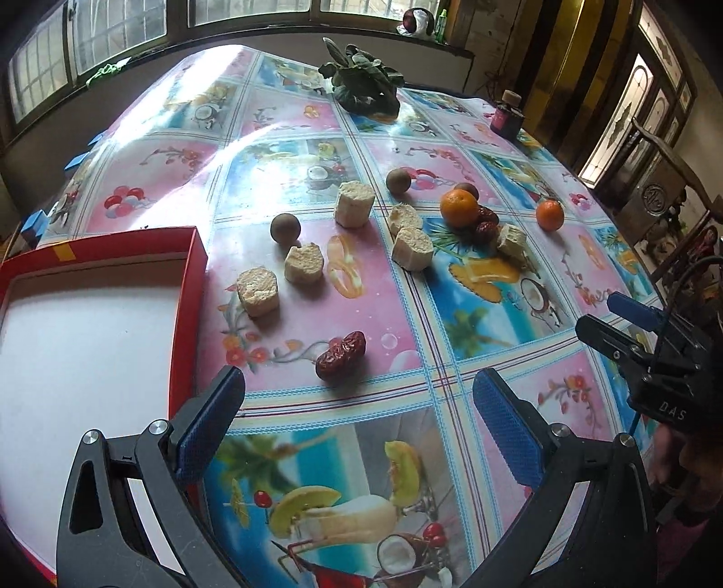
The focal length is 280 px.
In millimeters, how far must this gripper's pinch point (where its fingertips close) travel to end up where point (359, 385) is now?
19

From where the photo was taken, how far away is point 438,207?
23.8cm

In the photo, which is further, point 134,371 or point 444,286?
point 444,286

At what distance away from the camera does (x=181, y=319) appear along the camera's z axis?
122mm

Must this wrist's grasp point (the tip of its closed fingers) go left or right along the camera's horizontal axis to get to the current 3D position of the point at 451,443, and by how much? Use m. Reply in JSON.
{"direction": "right", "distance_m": 0.051}

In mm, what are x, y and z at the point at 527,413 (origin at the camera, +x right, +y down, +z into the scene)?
(55, 38, 72)

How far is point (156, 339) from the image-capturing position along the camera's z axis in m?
0.133

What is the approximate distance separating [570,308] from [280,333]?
0.238 meters

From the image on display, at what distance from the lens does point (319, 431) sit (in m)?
0.128

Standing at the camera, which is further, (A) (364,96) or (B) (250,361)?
(A) (364,96)

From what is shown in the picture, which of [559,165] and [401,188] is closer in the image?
[401,188]

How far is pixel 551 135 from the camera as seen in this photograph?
101.8 cm

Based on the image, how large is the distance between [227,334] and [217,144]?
23.8 cm

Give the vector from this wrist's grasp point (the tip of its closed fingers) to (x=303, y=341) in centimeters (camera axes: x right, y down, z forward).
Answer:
(-3.1, -0.9, 2.3)

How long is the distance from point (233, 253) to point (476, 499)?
0.219 metres

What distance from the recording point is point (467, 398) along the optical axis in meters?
0.146

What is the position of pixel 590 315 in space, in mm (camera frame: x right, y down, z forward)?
(153, 13, 135)

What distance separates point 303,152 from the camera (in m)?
0.263

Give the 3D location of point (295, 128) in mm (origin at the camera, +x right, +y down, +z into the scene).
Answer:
(-78, -210, 298)

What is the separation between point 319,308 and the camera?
0.547ft

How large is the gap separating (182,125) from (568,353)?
0.454 metres

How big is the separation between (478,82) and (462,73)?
0.401 feet

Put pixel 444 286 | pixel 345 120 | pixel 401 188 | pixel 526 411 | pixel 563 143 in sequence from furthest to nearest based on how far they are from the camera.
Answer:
1. pixel 563 143
2. pixel 345 120
3. pixel 401 188
4. pixel 444 286
5. pixel 526 411

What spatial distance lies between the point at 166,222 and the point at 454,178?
28.9 cm

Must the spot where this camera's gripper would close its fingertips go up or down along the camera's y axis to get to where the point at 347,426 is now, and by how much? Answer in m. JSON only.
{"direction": "down", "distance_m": 0.032}

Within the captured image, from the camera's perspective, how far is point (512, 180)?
11.90 inches

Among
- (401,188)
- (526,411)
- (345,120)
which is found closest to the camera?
(526,411)
